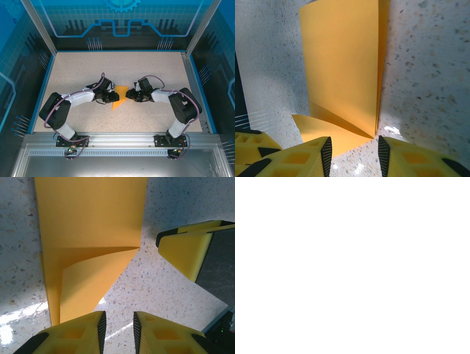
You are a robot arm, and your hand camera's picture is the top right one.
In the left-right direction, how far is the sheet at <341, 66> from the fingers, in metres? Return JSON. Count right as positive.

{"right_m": -0.011}

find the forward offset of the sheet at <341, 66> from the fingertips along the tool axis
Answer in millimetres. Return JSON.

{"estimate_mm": 51}

